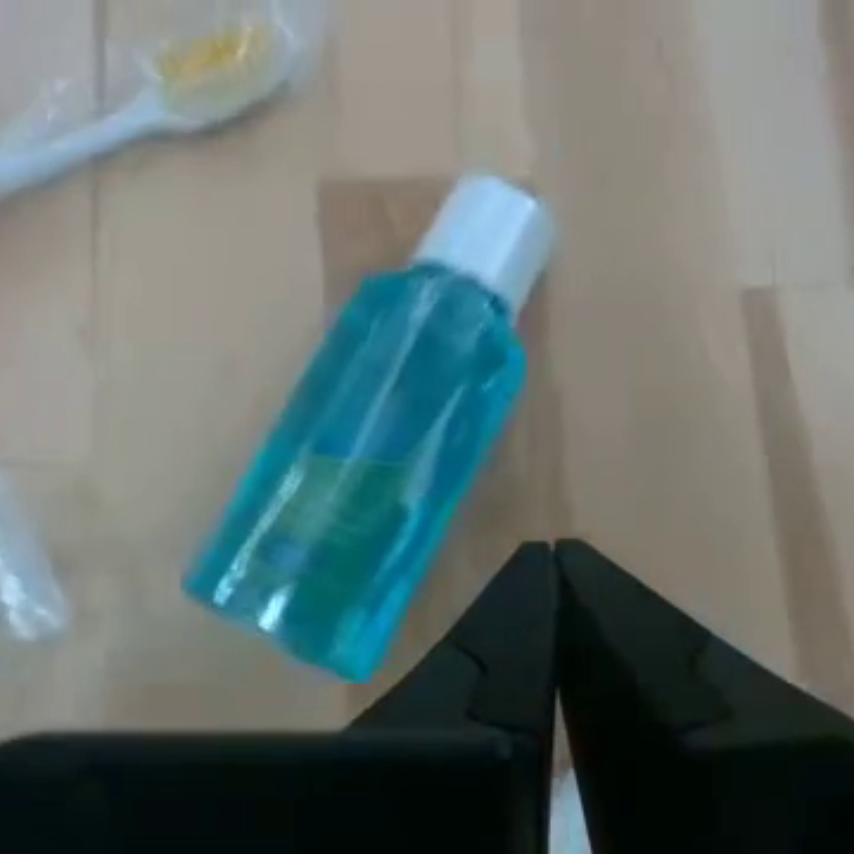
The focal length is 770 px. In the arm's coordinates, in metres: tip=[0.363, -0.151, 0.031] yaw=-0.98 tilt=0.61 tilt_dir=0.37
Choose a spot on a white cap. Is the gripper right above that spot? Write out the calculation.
White cap: pixel (492, 236)
Spot straight below the gripper: (511, 584)
Gap right in the image ≈ -0.006 m
Gap up in the image ≈ 0.062 m
Image right, in the arm's axes = (cos(yaw), sin(yaw)) = (cos(-0.98), sin(-0.98)) = (0.557, -0.830)
Image up, in the arm's axes = (-sin(yaw), cos(yaw)) = (0.830, 0.557)
Move = gap right × image right + gap up × image up = -0.006 × (0.557, -0.830) + 0.062 × (0.830, 0.557) = (0.048, 0.040) m
Goal = tip + move = (0.363, -0.151) + (0.048, 0.040) = (0.411, -0.111) m
Length of the move = √(0.048² + 0.040²) = 0.062 m
Lined up (within 0.02 m)? 0.062 ≥ 0.02, so no
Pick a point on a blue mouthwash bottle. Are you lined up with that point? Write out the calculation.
Blue mouthwash bottle: pixel (366, 466)
Spot straight below the gripper: (511, 584)
Gap right in the image ≈ -0.027 m
Gap up in the image ≈ 0.018 m
Image right, in the arm's axes = (cos(yaw), sin(yaw)) = (cos(-0.98), sin(-0.98)) = (0.557, -0.830)
Image up, in the arm's axes = (-sin(yaw), cos(yaw)) = (0.830, 0.557)
Move = gap right × image right + gap up × image up = -0.027 × (0.557, -0.830) + 0.018 × (0.830, 0.557) = (0.000, 0.032) m
Goal = tip + move = (0.363, -0.151) + (0.000, 0.032) = (0.363, -0.119) m
Length of the move = √(0.000² + 0.032²) = 0.032 m
Lined up (within 0.02 m)? 0.032 ≥ 0.02, so no
